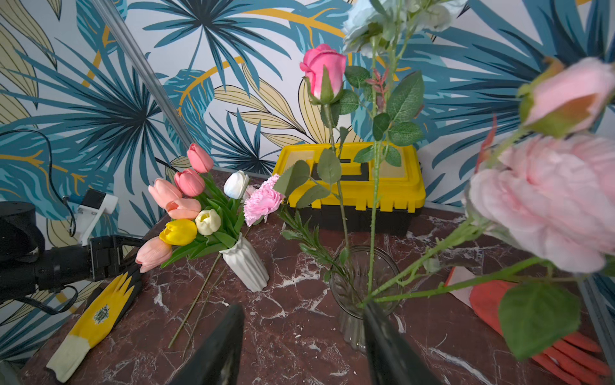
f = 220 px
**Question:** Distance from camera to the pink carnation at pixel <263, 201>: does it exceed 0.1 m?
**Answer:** Yes

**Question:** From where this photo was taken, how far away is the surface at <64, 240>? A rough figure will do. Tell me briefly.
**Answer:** The camera is 0.61 m from the surface at <64, 240>.

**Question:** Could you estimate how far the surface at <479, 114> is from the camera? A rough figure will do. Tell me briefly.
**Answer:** Depth: 0.45 m.

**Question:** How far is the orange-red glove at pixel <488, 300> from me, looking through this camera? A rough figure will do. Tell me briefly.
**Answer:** Somewhere near 0.43 m.

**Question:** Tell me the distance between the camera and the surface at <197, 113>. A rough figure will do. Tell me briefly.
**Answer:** The depth is 0.78 m.

